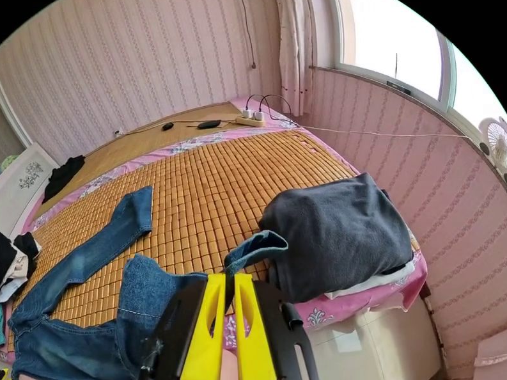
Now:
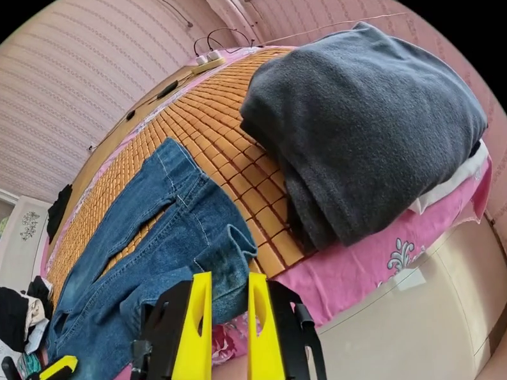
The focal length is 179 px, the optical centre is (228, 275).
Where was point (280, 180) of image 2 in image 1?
[267, 259]
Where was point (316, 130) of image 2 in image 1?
[292, 250]
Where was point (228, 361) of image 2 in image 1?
hidden
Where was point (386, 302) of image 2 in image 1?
[316, 352]
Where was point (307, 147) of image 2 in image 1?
[285, 255]
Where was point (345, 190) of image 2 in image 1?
[293, 281]
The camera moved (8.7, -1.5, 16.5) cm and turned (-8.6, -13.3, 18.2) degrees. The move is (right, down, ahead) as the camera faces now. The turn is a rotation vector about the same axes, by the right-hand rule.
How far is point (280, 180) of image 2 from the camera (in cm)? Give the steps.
In image 1: (267, 259)
Lens distortion: too large to triangulate
Depth by eye ≈ 20.0 cm
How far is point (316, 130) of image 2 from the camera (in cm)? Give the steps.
In image 1: (292, 250)
Lens distortion: too large to triangulate
Depth by eye ≈ 11.5 cm
